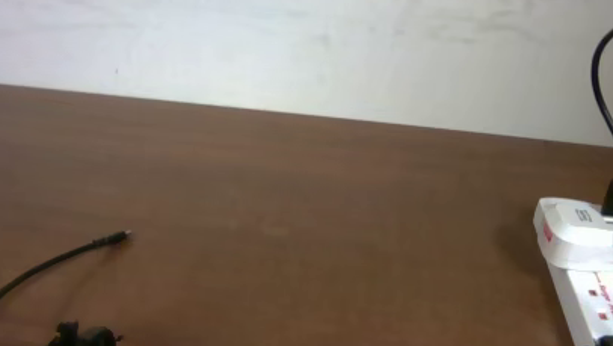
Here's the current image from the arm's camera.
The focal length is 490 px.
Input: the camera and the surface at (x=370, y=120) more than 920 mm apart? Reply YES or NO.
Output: NO
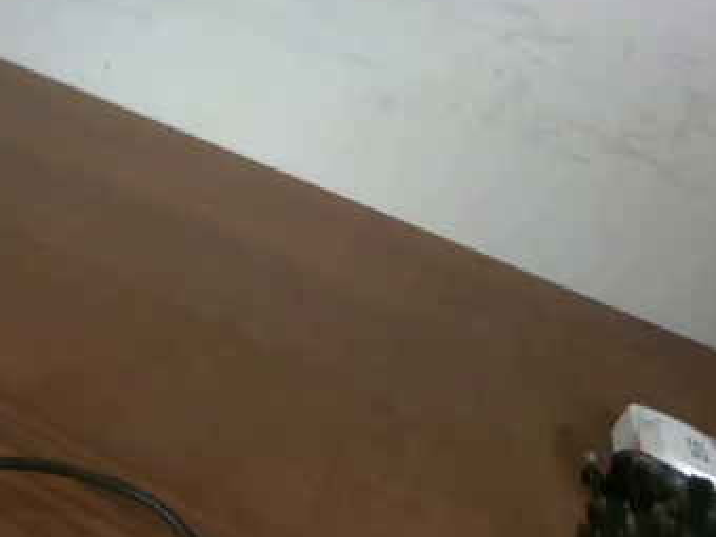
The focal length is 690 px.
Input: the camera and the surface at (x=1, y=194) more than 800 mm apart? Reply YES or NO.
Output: NO
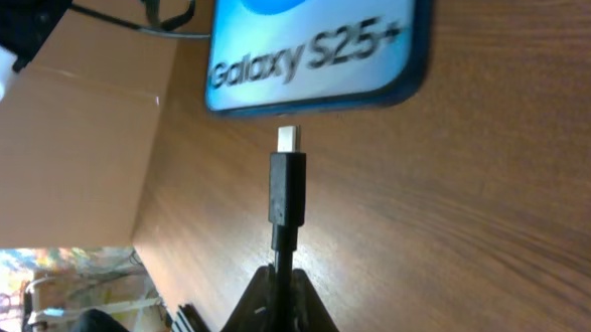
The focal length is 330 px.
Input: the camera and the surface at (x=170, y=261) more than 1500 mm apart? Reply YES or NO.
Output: NO
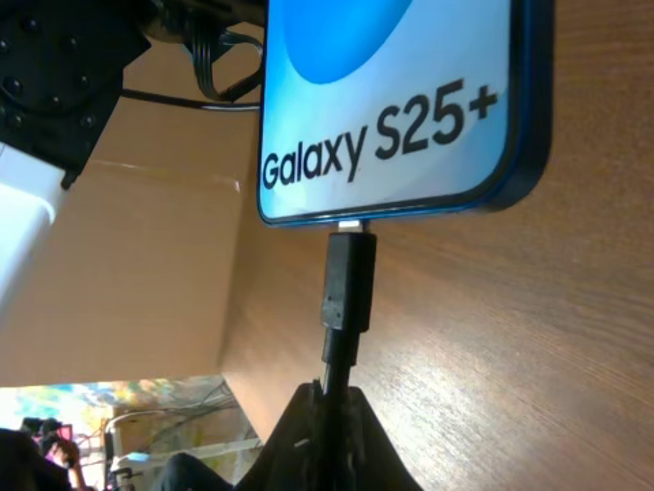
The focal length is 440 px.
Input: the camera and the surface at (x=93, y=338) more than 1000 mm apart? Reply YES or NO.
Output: NO
